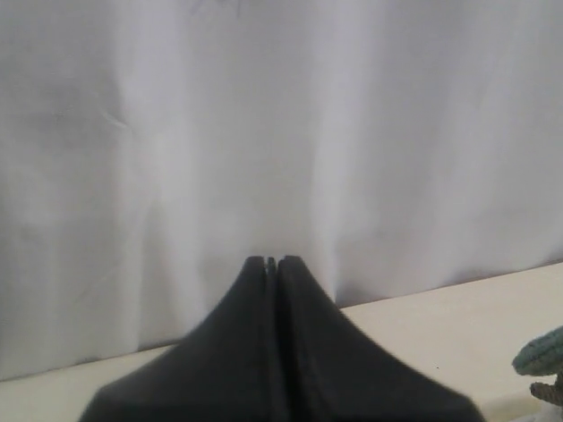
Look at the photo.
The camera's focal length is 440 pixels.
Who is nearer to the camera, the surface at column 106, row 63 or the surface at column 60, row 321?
The surface at column 106, row 63, by the look of it.
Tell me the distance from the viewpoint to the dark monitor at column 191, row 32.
This image doesn't seem to have a dark monitor in it.
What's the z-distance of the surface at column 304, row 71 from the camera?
Around 40.7 cm.
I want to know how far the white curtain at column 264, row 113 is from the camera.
It's about 42.1 cm away.
